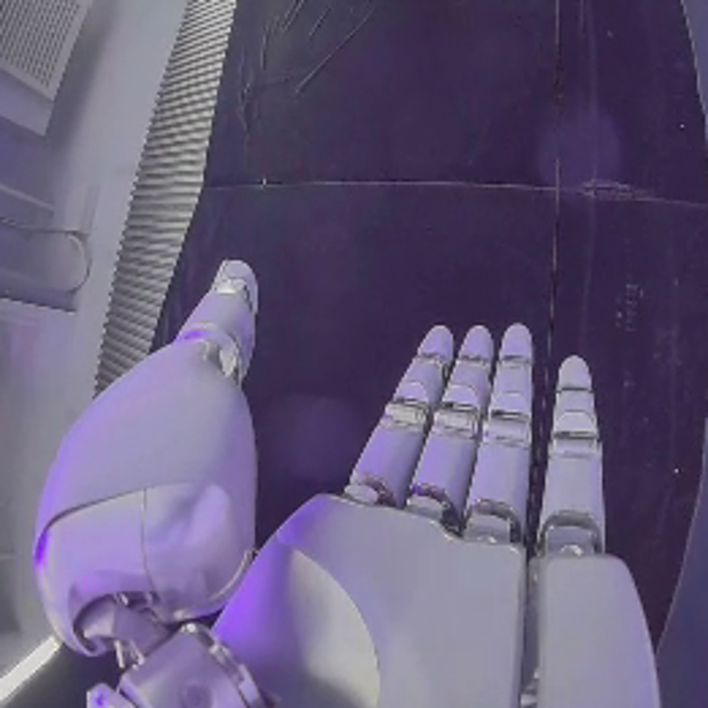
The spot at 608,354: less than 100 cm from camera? yep
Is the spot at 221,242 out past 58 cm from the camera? yep
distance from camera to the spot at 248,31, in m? Approximately 1.037 m.
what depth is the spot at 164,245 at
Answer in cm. Around 113.5 cm.
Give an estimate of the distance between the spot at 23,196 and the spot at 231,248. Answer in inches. 53.8 in
